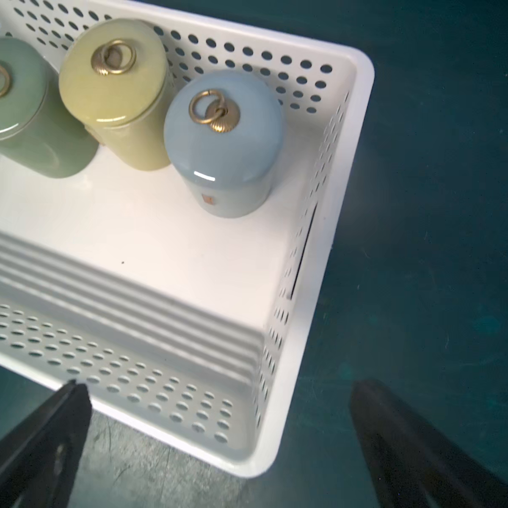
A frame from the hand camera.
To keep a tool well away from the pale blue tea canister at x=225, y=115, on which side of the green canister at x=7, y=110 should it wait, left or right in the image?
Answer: left
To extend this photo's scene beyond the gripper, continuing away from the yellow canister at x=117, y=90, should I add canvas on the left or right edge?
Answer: right
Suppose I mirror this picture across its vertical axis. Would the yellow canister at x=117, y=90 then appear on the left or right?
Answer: right
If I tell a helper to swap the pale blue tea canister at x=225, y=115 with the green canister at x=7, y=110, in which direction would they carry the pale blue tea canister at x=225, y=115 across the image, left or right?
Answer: left
